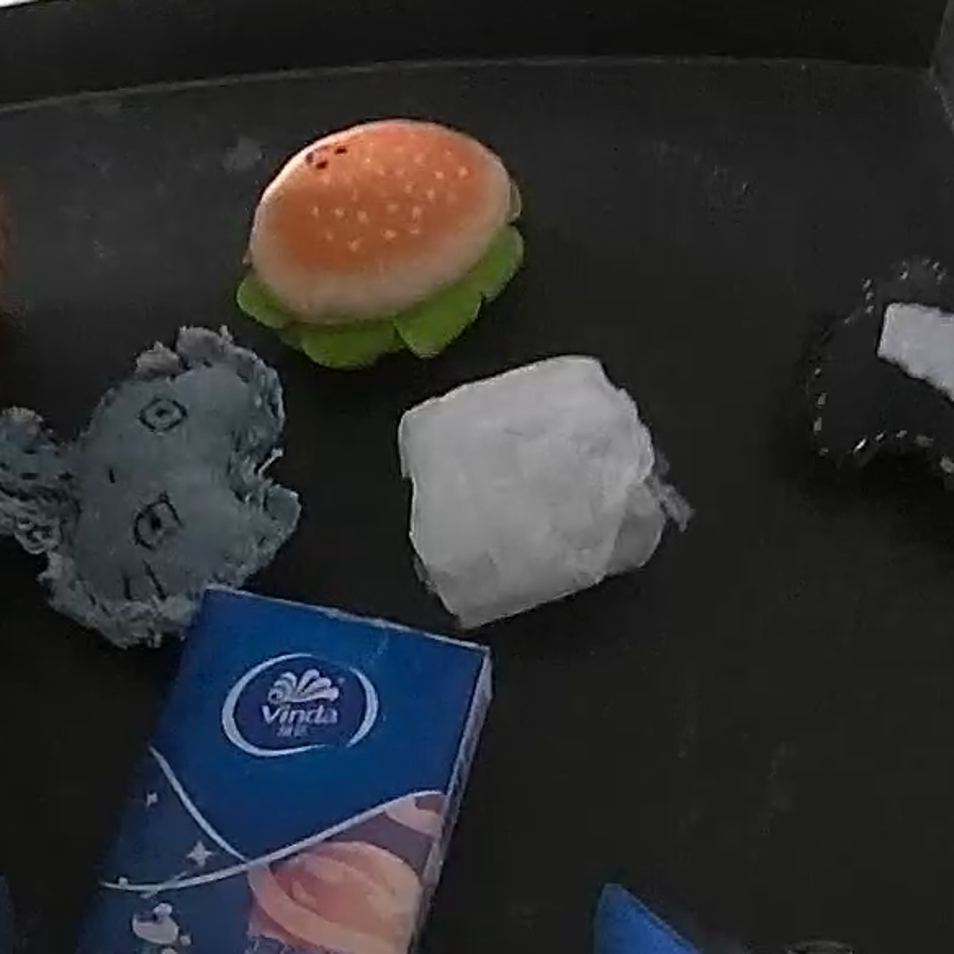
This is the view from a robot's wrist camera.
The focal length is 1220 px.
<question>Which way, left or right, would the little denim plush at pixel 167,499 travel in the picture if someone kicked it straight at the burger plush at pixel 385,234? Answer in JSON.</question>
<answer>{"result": "right"}</answer>
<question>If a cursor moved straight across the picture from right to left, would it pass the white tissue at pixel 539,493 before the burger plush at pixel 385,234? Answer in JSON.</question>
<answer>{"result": "yes"}</answer>
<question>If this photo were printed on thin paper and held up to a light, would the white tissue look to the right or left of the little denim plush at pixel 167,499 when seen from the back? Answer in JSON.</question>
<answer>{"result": "left"}</answer>
